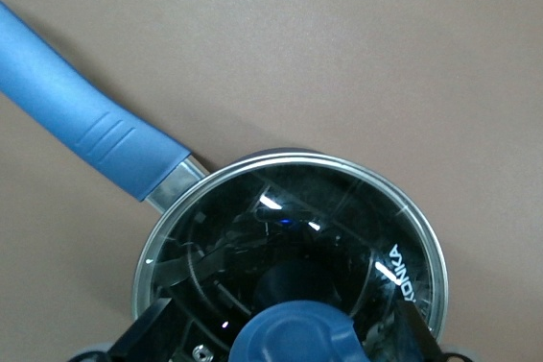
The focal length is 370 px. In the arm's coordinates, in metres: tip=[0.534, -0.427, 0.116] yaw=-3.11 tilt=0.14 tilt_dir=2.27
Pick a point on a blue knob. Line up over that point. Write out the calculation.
Blue knob: at (299, 347)
Where the gripper would land: (286, 307)
Error right in the picture: about 0.004 m
Error up in the picture: about -0.005 m
Picture right, in the arm's axes = (cos(yaw), sin(yaw)) = (cos(-3.11), sin(-3.11)) = (-1.000, -0.032)
Picture up, in the arm's axes = (-sin(yaw), cos(yaw)) = (0.032, -1.000)
Move = error right * picture right + error up * picture up = 0.004 * (-1.000, -0.032) + (-0.005) * (0.032, -1.000) = (-0.004, 0.005) m
Target = tip + move = (0.534, -0.427) + (-0.004, 0.005) = (0.530, -0.422) m
Distance to move = sqrt((-0.004)^2 + 0.005^2) = 0.006 m
Lined up before moving (within 0.02 m)? 0.006 < 0.02, so yes
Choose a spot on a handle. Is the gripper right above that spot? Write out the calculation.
Handle: at (118, 143)
Where the gripper would land: (286, 307)
Error right in the picture: about -0.080 m
Error up in the picture: about 0.071 m
Picture right, in the arm's axes = (cos(yaw), sin(yaw)) = (cos(-3.11), sin(-3.11)) = (-1.000, -0.032)
Picture up, in the arm's axes = (-sin(yaw), cos(yaw)) = (0.032, -1.000)
Move = error right * picture right + error up * picture up = -0.080 * (-1.000, -0.032) + 0.071 * (0.032, -1.000) = (0.082, -0.068) m
Target = tip + move = (0.534, -0.427) + (0.082, -0.068) = (0.616, -0.495) m
Distance to move = sqrt(0.082^2 + (-0.068)^2) = 0.107 m
Lined up (within 0.02 m)? 0.107 >= 0.02, so no
